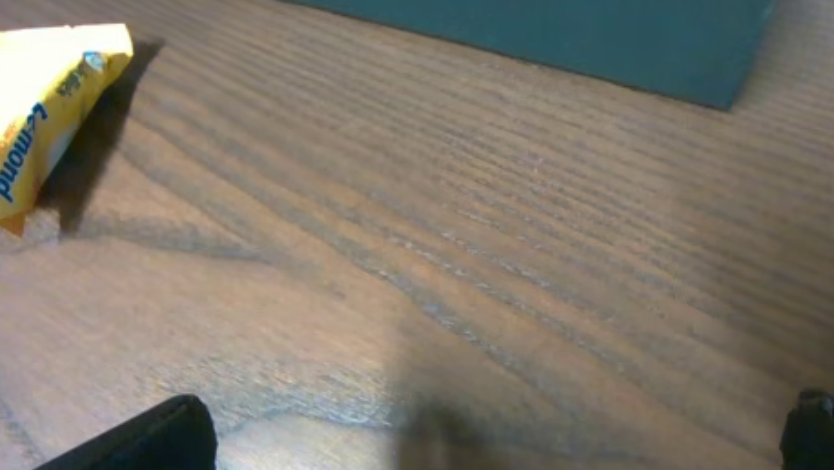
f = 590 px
Which side of the yellow packet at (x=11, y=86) are the jaws on in the picture, left or right?
right
Avoiding the yellow packet: gripper up or down in frame?
down
